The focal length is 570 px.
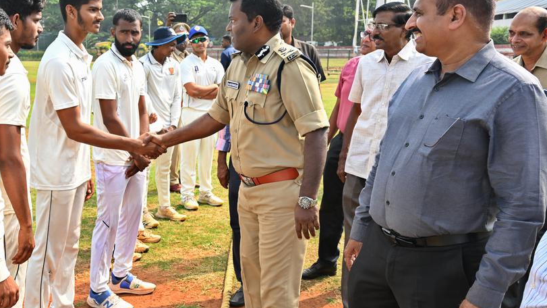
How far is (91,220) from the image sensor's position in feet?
23.4

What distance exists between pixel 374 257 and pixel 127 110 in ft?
10.1

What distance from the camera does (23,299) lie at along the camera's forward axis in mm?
4313

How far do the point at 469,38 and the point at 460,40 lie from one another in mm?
37

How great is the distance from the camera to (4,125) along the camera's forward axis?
3180 millimetres

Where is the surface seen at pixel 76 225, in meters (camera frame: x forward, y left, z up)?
(4.15, 1.48, -0.54)

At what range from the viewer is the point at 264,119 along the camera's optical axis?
351 centimetres

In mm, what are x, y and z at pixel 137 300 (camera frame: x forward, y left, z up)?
(5029, 1232, -1322)

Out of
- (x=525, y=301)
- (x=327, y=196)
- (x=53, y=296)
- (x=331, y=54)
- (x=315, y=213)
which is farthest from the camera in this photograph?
(x=331, y=54)

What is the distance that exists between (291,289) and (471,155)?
5.29 feet

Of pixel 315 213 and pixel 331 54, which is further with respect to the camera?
pixel 331 54

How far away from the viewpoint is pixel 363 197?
10.1 ft

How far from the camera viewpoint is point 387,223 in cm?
265

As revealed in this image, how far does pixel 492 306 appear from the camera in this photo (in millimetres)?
2328

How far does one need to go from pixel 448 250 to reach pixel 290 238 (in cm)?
123

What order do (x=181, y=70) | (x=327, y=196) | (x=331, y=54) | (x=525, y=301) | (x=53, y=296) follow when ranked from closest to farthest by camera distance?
(x=525, y=301) → (x=53, y=296) → (x=327, y=196) → (x=181, y=70) → (x=331, y=54)

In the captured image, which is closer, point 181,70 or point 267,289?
point 267,289

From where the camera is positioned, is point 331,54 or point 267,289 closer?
point 267,289

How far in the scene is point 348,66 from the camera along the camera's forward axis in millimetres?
5192

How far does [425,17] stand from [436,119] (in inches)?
18.5

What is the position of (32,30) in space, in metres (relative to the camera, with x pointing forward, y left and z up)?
(3.74, 1.62, 0.83)

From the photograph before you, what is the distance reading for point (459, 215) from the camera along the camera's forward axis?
248 centimetres

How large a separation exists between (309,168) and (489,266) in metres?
1.34
